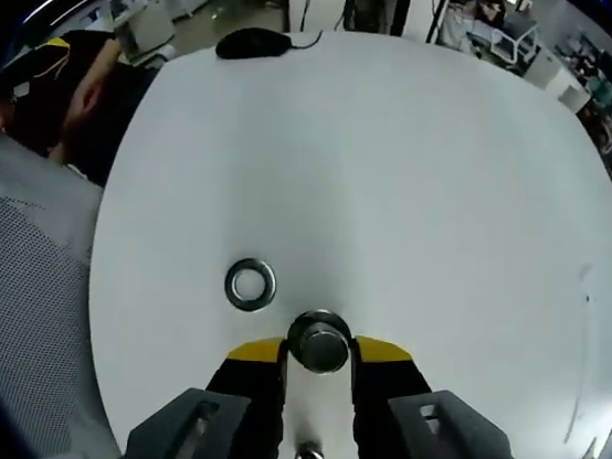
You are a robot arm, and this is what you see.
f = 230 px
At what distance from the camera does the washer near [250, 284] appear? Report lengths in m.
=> 0.154 meters
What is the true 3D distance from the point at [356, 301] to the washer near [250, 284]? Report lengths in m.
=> 0.073 meters
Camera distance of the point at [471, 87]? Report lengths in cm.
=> 24.0 centimeters
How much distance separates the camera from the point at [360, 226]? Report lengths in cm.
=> 16.6 centimeters
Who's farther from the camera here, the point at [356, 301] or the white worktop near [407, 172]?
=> the white worktop near [407, 172]
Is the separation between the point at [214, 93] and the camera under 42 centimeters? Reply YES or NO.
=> YES
